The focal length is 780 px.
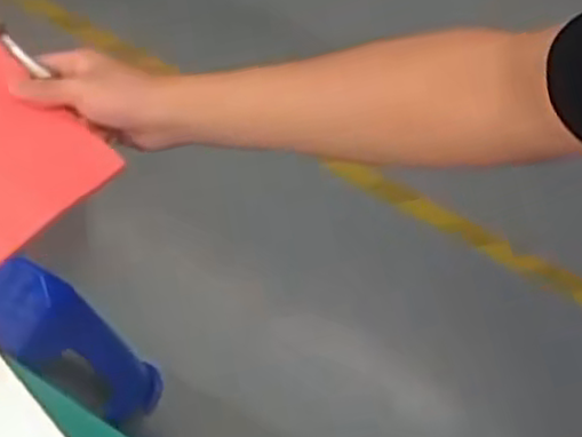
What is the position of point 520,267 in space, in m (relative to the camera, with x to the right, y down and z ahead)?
(0.394, 0.082, 1.380)

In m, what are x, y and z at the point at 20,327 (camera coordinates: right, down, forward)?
(-0.305, 0.122, 0.871)

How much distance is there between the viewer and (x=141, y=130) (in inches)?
23.31

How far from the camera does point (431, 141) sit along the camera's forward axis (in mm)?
505

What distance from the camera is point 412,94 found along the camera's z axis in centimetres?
49.4

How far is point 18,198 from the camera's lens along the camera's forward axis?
1.832 feet

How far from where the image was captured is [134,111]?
58.5 cm

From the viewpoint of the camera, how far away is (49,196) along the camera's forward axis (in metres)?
0.560

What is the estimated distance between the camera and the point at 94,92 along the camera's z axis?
59.4 cm

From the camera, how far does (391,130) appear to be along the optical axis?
50.9 cm

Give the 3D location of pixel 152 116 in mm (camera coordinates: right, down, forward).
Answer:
(-105, -77, 582)

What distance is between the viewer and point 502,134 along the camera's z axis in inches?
19.15
